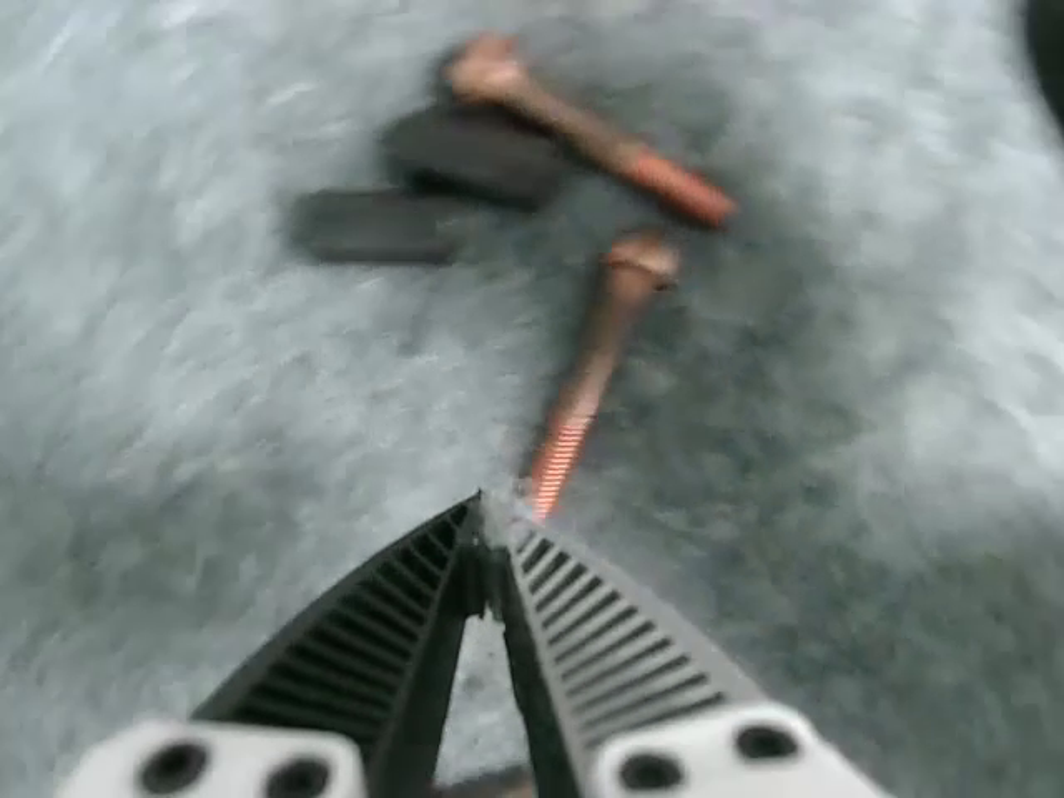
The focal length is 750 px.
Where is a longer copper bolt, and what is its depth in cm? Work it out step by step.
Position in the image: (486, 73)
Endpoints: (459, 55), (697, 176)
Apparent size = sqrt((697 - 459)^2 + (176 - 55)^2) = 267 px
Actual size: about 6.4 cm
Depth = focal length * actual size / apparent size = 750 * 6.4 / 267 = 18.0 cm
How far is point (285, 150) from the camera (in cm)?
19.1
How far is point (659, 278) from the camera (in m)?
0.18
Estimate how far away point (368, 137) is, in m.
0.19
